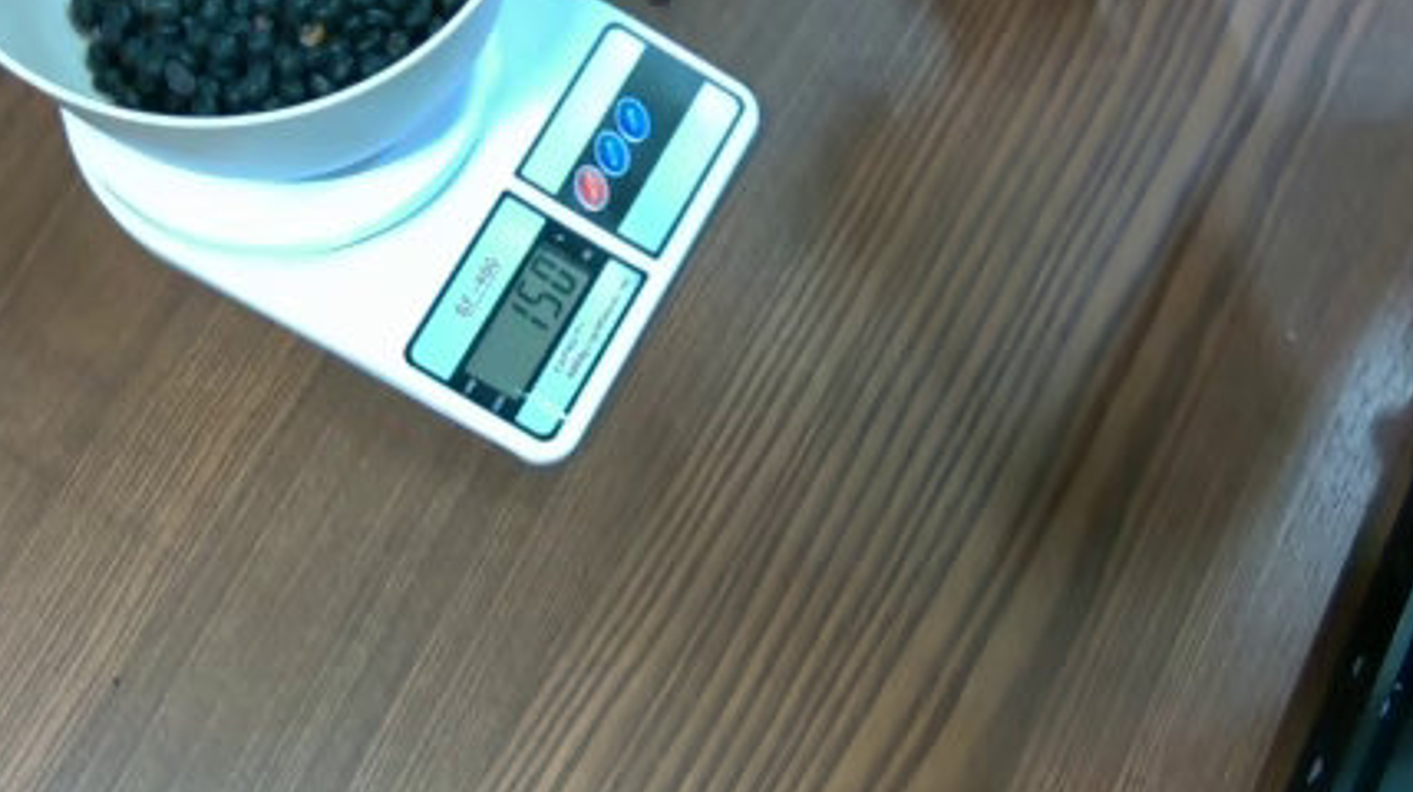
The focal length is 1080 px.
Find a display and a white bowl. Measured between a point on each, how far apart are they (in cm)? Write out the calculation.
Display: pixel (549, 285), depth: about 35.0 cm
White bowl: pixel (21, 4), depth: about 30.9 cm
Offset in the image plane: about 16.9 cm
Depth offset = 35.0 - 30.9 = 4.1 cm
Distance = sqrt(offset in the image plane^2 + depth offset^2) = sqrt(16.9^2 + 4.1^2) = 17.4 cm
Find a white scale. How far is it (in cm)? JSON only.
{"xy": [470, 262], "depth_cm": 34.7}
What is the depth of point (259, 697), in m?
0.34
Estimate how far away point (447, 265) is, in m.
0.35
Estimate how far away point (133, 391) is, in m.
0.36
